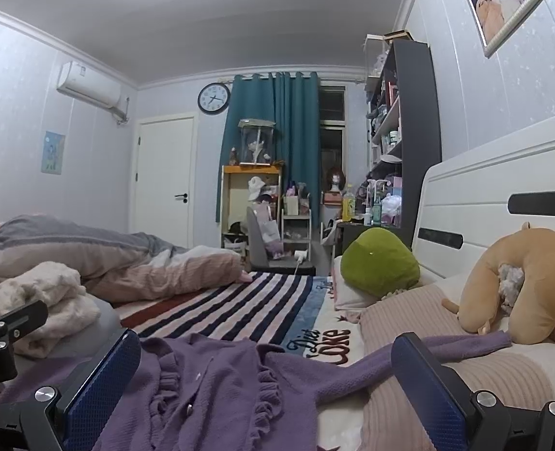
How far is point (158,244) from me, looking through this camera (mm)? 1222 millimetres.
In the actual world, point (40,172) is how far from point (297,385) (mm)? 3034 millimetres.
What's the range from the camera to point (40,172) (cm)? 222.7 centimetres.
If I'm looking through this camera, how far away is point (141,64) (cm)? 306.7 centimetres.
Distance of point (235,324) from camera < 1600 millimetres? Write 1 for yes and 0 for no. 1
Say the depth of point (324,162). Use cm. 339.1 centimetres.
